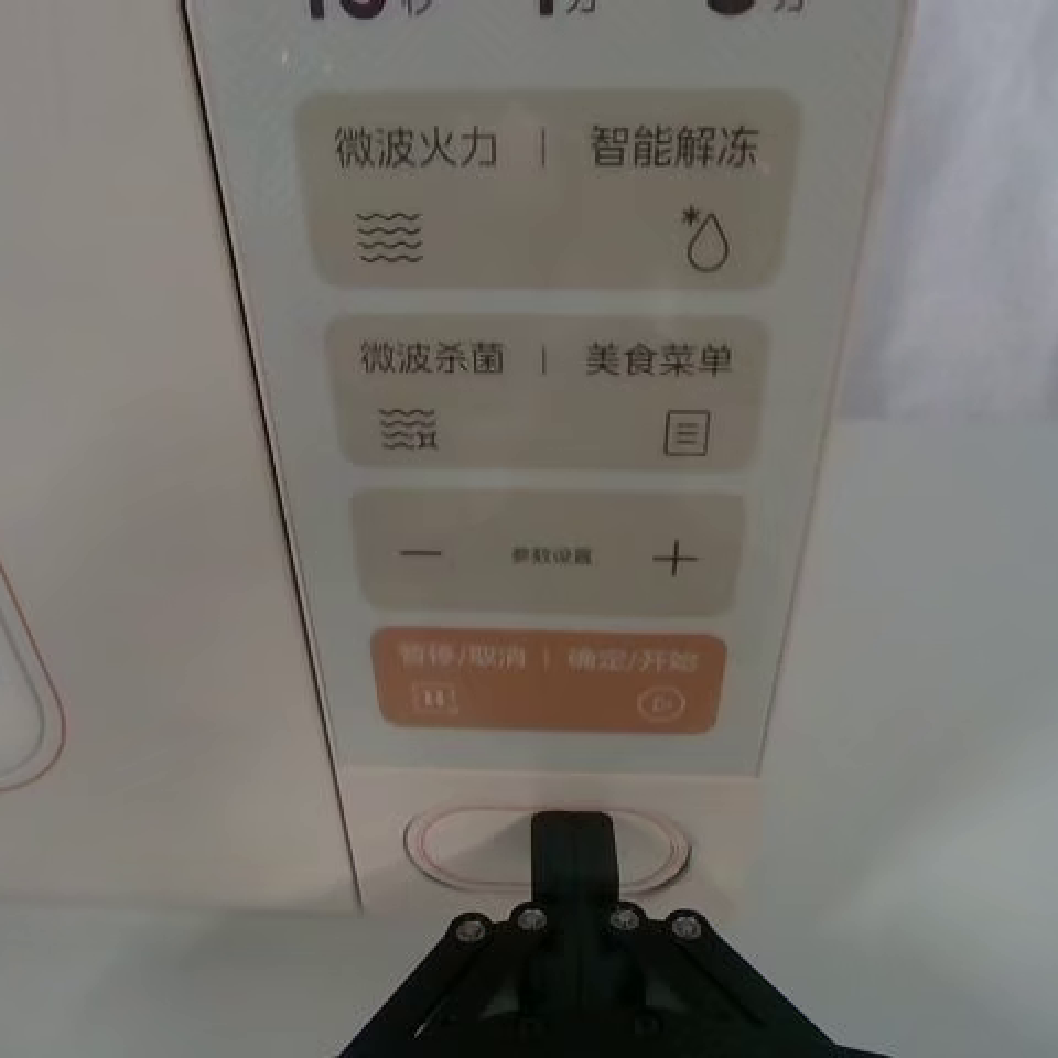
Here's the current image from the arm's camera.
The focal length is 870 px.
1. How long does the orange key measure from end to end?
Options: 3.0 centimeters | 5.9 centimeters
5.9 centimeters
2. Which is farther from the spot the photo was taken from, the orange key or the pill-shaped button?
Options: the orange key | the pill-shaped button
the pill-shaped button
